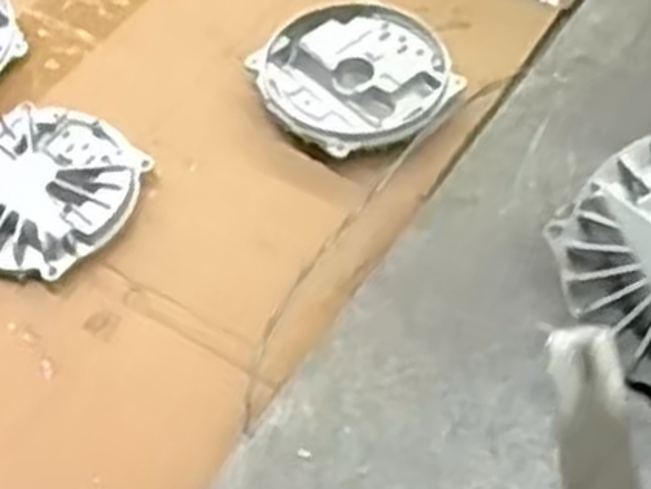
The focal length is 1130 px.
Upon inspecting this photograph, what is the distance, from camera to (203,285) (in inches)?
23.61

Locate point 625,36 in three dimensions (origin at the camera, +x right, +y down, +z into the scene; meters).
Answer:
(0.159, -0.110, 0.613)

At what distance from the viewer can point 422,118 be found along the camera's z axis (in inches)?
25.73

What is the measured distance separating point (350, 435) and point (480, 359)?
0.065 meters

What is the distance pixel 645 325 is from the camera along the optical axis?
469 mm

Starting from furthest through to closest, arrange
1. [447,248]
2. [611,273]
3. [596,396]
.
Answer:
1. [447,248]
2. [611,273]
3. [596,396]

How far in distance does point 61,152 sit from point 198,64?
0.112 m

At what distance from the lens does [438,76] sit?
0.666 meters

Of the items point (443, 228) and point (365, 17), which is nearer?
point (443, 228)

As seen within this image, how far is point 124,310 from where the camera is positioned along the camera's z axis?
588 mm

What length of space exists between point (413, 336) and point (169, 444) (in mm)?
132

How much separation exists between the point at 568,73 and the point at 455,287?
0.151 metres

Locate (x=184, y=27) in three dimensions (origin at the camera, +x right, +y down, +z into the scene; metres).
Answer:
(-0.090, -0.138, 0.723)

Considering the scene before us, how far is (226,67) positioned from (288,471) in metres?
0.315

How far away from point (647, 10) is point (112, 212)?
1.012 ft

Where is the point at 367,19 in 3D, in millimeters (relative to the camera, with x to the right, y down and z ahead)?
(25, -136, 694)

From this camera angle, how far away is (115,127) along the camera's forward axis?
0.652m

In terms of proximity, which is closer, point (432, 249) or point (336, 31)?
point (432, 249)

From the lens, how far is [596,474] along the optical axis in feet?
1.002

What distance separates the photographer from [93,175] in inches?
24.38

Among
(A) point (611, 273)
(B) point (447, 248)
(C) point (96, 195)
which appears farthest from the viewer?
(C) point (96, 195)

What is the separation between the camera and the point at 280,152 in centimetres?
65.3

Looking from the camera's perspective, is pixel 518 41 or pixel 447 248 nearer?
pixel 447 248
